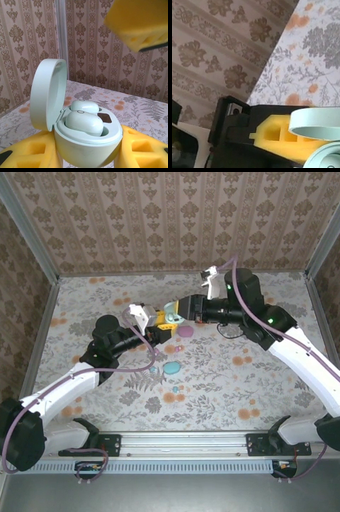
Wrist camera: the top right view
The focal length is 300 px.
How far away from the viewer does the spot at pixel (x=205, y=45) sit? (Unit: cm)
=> ~72.7 cm
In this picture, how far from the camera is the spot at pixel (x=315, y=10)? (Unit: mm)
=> ~687 mm
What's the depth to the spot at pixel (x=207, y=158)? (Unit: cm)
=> ~19.4 cm
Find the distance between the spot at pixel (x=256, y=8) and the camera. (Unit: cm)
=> ~77.4 cm
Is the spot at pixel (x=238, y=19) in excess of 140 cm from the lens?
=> nope
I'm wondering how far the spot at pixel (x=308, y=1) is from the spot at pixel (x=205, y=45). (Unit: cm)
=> ~27.2 cm
